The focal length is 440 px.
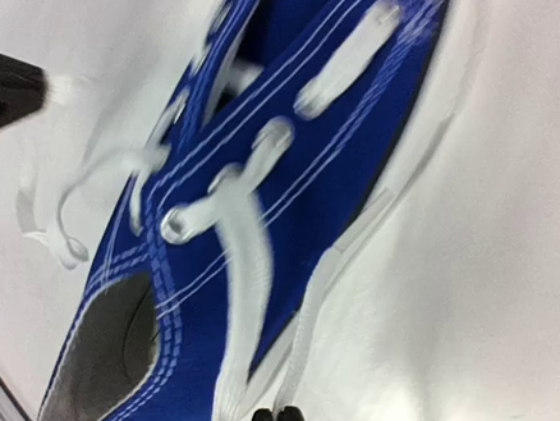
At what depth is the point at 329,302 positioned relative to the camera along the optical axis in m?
0.163

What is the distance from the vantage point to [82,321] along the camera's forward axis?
12.5 cm

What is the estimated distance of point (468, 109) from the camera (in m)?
0.138

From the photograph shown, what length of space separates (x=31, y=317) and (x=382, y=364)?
235mm

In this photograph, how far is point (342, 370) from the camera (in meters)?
0.160

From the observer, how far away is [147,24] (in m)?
0.209

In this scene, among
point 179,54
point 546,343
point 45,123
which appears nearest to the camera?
point 546,343

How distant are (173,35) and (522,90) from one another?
0.519 ft

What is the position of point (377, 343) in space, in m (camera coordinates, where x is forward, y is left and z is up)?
(0.153, -0.036, -0.049)

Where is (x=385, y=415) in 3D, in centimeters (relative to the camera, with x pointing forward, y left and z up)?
(15.1, -4.0, -7.7)

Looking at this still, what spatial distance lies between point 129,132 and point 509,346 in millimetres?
194

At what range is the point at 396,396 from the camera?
14.9cm

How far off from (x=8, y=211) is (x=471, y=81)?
0.300m

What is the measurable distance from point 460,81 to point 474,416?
0.388 feet

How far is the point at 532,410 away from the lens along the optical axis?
12.6 centimetres

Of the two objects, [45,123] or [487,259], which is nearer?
[487,259]

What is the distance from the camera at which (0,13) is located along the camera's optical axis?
0.302m

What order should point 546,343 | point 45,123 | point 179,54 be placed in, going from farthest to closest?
point 45,123 → point 179,54 → point 546,343

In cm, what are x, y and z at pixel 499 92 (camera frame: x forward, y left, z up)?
(13.3, -7.4, 3.9)

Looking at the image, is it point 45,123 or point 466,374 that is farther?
point 45,123

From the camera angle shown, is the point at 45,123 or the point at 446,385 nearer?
the point at 446,385

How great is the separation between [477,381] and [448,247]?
0.049m

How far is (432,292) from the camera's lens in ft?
0.473
